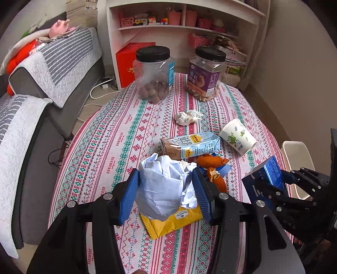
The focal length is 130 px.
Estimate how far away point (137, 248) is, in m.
0.17
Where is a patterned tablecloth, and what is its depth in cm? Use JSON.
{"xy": [109, 139], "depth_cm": 30.9}
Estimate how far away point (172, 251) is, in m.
0.17
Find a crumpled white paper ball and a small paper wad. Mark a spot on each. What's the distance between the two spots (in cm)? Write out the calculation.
Crumpled white paper ball: pixel (162, 190), depth ≈ 10.3 cm
Small paper wad: pixel (188, 117), depth ≈ 31.6 cm
Difference across the image ≈ 11.4 cm
Depth difference = 31.6 - 10.3 = 21.3 cm
Straight-line distance = sqrt(difference across the image^2 + depth difference^2) = sqrt(11.4^2 + 21.3^2) = 24.2 cm
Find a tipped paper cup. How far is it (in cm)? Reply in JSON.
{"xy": [238, 137], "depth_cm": 26.7}
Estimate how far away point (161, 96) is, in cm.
38.5
